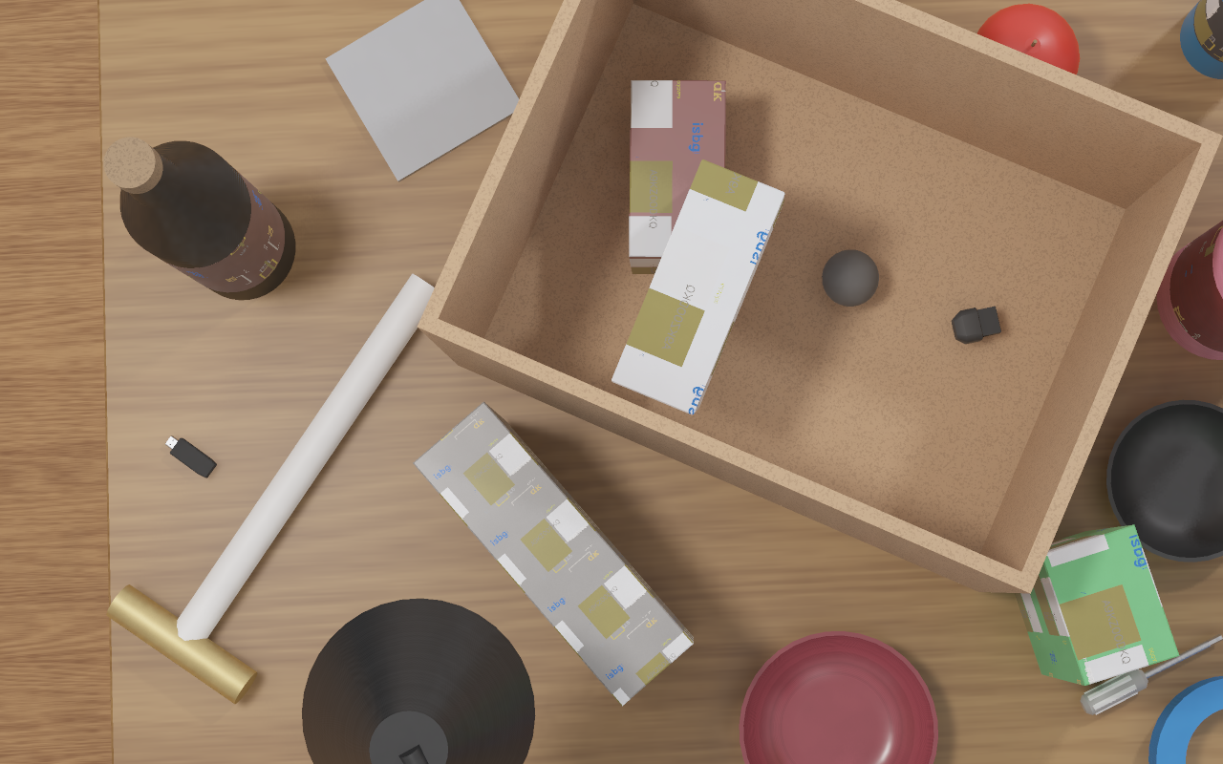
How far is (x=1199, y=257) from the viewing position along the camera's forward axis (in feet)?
4.351

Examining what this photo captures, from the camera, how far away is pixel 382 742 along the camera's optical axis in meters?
1.038

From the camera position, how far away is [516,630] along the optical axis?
1.437 m

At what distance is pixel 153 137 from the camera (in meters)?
1.482

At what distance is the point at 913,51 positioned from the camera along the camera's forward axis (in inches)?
51.08

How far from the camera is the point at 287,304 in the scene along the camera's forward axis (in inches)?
57.74

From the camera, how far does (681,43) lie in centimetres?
147.1

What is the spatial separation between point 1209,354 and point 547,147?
0.481 meters

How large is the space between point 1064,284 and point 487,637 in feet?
1.801

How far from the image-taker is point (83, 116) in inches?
88.26

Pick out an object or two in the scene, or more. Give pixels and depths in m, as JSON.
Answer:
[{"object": "tile", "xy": [423, 84], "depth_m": 1.473}, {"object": "ball", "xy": [850, 278], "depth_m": 1.410}]

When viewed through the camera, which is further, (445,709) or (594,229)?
(594,229)

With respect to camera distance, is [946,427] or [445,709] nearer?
[445,709]

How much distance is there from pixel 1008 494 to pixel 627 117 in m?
0.379

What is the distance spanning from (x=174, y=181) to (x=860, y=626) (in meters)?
0.564

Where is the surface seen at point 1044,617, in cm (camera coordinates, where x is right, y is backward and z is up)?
(28.2, -133.2, -15.4)

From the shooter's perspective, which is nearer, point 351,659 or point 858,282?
point 351,659

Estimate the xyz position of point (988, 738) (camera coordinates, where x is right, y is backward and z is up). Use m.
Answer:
(0.262, -1.418, -0.248)
